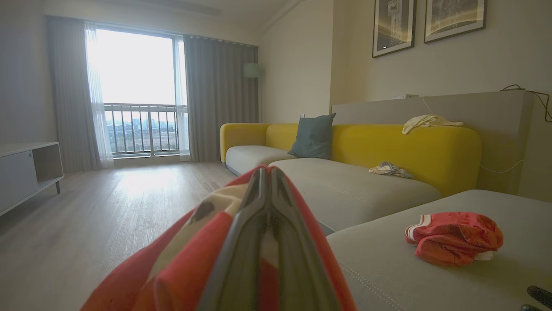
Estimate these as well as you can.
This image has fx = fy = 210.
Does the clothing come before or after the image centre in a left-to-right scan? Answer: After
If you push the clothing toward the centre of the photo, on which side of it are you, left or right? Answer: Right
